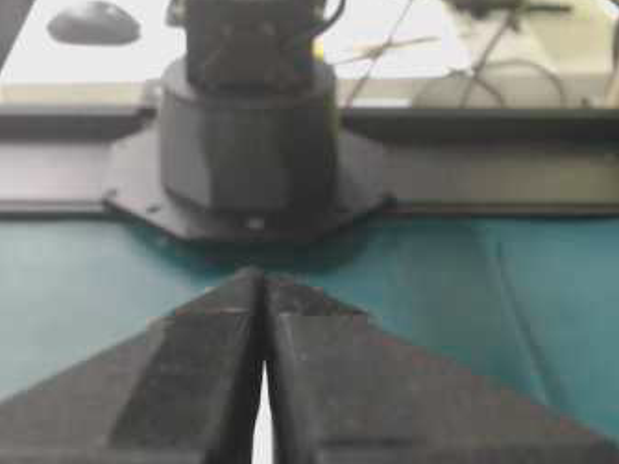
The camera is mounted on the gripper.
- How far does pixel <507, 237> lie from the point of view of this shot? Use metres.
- 0.667 metres.
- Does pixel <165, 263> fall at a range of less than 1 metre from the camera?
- Yes.
